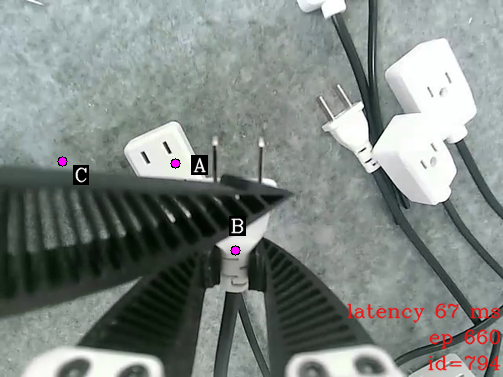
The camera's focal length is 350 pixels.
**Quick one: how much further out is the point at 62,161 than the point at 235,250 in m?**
About 0.069 meters.

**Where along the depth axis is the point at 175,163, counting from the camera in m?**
About 0.183 meters.

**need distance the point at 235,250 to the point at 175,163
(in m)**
About 0.075 meters.

